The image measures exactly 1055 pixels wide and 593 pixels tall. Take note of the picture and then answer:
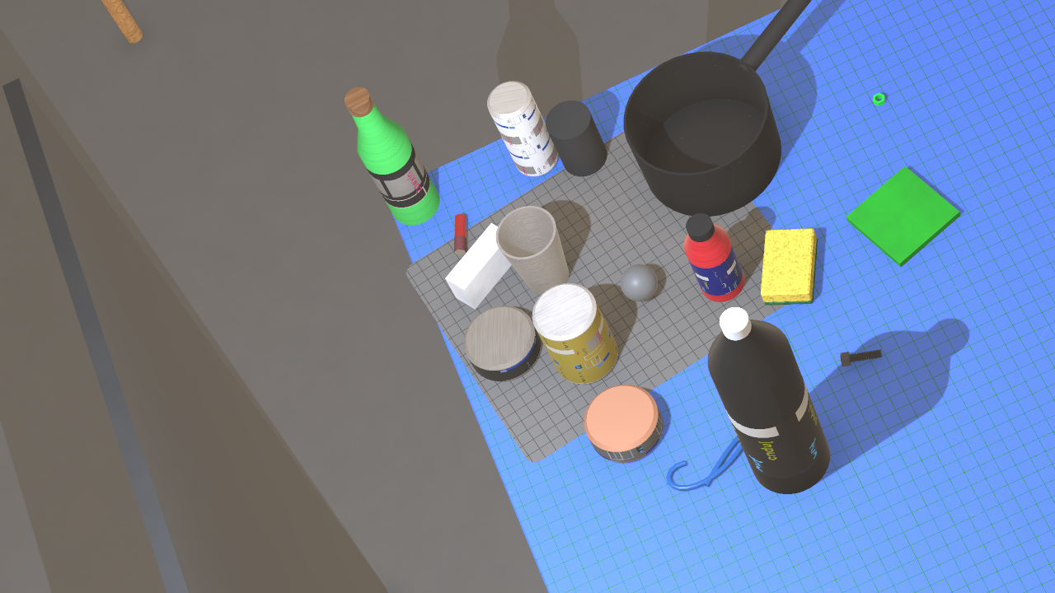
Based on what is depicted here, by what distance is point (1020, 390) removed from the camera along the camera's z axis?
3.23 m

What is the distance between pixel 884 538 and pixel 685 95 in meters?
0.63

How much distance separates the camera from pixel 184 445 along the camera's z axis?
10.483 feet

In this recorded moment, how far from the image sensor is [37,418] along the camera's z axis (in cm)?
465.3

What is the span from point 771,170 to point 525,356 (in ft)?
1.19

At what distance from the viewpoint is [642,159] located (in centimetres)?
339.2

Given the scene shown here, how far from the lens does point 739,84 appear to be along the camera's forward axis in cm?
347.4

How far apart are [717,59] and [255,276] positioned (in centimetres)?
141.5

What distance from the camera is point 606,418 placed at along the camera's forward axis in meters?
3.30

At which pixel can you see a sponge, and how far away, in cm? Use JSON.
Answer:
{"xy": [789, 267], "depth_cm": 335.1}

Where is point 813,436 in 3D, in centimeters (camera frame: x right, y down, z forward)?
(30.6, 15.0, 317.3)

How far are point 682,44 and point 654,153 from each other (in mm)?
1213

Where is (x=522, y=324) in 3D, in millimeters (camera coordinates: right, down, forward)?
(-5, 32, 3395)

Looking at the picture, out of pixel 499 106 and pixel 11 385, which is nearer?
pixel 499 106

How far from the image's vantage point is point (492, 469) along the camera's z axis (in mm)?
4391

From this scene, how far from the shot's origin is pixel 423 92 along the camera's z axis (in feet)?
15.67

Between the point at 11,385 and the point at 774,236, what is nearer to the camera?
the point at 774,236

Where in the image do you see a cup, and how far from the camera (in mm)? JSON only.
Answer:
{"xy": [533, 247], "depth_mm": 3448}

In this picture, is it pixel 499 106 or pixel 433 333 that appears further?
pixel 433 333
